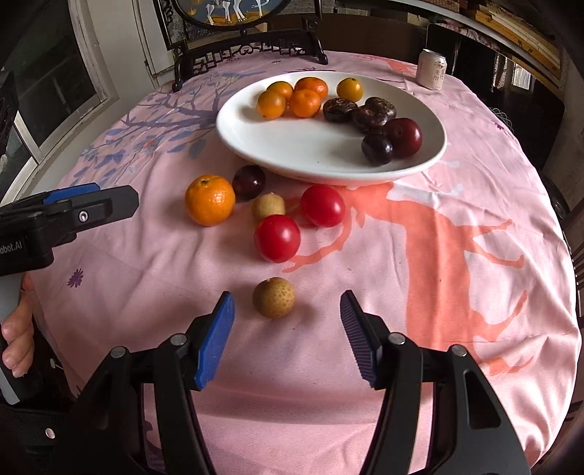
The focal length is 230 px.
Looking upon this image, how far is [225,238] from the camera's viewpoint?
0.544ft

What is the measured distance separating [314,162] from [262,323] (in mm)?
142

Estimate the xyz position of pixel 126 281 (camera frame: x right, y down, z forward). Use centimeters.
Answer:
(-13.6, 3.6, 15.0)

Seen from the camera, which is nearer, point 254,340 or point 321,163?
point 254,340

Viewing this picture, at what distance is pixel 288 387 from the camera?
0.350 feet

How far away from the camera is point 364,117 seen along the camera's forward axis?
0.202 m

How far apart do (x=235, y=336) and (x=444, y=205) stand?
197 mm

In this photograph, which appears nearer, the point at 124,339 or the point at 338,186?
the point at 124,339

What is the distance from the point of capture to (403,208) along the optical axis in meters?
0.167

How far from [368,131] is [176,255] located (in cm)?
21.7

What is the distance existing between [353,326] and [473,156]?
0.269 meters

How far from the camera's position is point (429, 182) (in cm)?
17.9

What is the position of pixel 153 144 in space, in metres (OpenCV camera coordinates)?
(-0.197, -0.136, 0.264)

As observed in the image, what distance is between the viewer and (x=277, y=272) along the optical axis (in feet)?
0.488

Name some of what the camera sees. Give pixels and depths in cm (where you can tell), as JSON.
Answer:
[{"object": "white plate", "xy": [292, 146], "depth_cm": 21.1}, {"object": "dark plum", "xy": [249, 177], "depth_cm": 17.0}, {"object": "drink can", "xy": [433, 69]}]

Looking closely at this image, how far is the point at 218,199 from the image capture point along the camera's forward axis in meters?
0.154

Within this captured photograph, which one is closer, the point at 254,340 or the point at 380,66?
the point at 254,340

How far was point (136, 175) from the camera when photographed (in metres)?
0.228
